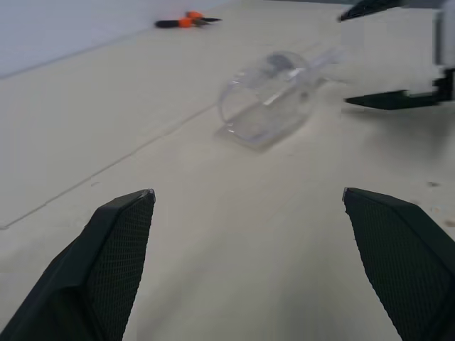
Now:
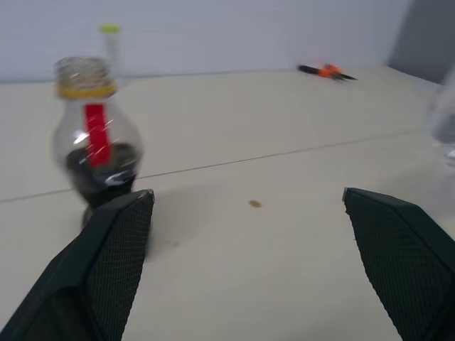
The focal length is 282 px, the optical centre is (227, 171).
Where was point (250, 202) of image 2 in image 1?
hidden
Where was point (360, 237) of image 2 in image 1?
on the gripper
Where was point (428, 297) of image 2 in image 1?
on the gripper
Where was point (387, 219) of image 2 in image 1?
on the gripper
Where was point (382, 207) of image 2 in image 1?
on the gripper
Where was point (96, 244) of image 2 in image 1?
on the gripper
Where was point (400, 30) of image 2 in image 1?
out of view
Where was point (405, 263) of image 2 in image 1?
on the gripper
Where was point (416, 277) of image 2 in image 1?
on the gripper
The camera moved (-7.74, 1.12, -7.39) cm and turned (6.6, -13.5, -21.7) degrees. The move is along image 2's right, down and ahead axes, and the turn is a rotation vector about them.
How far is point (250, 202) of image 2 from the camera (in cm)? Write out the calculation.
Match in image 1: hidden, so can't triangulate
Depth by eye ≈ 27.9 cm
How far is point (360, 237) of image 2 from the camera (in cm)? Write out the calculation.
Match in image 1: it moves with the camera, so can't triangulate
Depth by eye ≈ 9.1 cm
